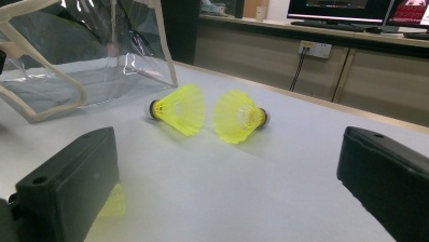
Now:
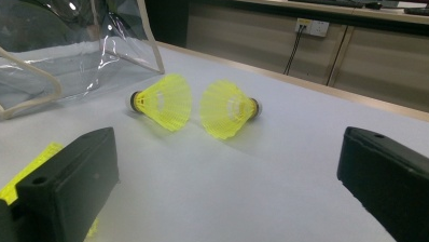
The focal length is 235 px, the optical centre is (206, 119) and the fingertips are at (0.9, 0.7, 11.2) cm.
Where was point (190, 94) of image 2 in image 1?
[204, 103]
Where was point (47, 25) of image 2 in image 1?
[80, 40]
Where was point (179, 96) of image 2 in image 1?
[194, 105]
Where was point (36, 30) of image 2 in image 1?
[70, 44]
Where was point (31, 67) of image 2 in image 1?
[65, 75]
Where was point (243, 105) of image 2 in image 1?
[252, 113]
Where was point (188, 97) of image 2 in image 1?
[202, 106]
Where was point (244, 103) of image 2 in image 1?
[253, 111]
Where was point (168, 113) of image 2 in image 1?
[184, 120]
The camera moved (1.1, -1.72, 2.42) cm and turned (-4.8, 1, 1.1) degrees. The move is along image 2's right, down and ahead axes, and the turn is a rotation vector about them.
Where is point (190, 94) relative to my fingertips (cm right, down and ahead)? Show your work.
In image 1: (204, 103)
Lens distortion: small
With the camera's turn undone = (204, 103) rotated by (4.8, -1, -1.1) degrees = (199, 83)
Disparity in y = 83 − 94 = -11 px
Pixels from centre = 83 − 119 = -36 px
Depth = (focal length × move down − pixels from centre × move ahead) / disparity = (235 × (-1.72) − (-36) × 2.42) / (-11) = (-404.2 − (-87.12)) / (-11) = -317.08 / (-11) = 28.8 cm
Right of the camera = (x − centre x) × depth / focal length = (190 − 206) × 28.8 / 235 = -2.0 cm
Down from the camera = (y − centre y) × depth / focal length = (94 − 119) × 28.8 / 235 = -3.1 cm
Offset = (right, down, depth) − fingertips = (-2.0, -3.1, 28.8) − (0.9, 0.7, 11.2) = (-2.9, -3.8, 17.6) cm
If I closed now, would that point be between the fingertips? no
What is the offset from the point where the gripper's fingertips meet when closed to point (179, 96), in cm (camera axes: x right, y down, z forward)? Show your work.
In image 1: (194, 105)
Lens distortion: small
With the camera's turn undone = (194, 105) rotated by (4.8, -1, -1.1) degrees = (189, 85)
Disparity in y = 85 − 96 = -11 px
Pixels from centre = 85 − 119 = -34 px
Depth = (focal length × move down − pixels from centre × move ahead) / disparity = (235 × (-1.72) − (-34) × 2.42) / (-11) = (-404.2 − (-82.28)) / (-11) = -321.92 / (-11) = 29.3 cm
Right of the camera = (x − centre x) × depth / focal length = (179 − 206) × 29.3 / 235 = -3.4 cm
Down from the camera = (y − centre y) × depth / focal length = (96 − 119) × 29.3 / 235 = -2.9 cm
Offset = (right, down, depth) − fingertips = (-3.4, -2.9, 29.3) − (0.9, 0.7, 11.2) = (-4.3, -3.6, 18.1) cm
If I closed now, would that point be between the fingertips? no
